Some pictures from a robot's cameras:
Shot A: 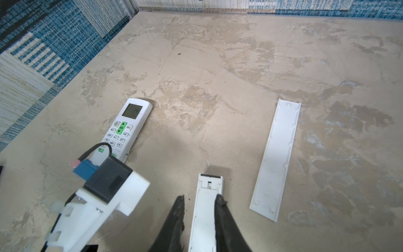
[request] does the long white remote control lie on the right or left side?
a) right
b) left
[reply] b) left
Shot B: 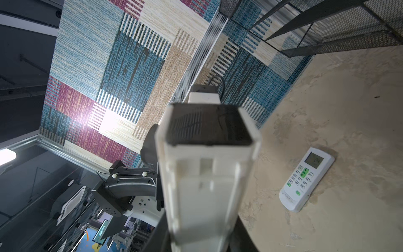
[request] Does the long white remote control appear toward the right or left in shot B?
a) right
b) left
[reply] a) right
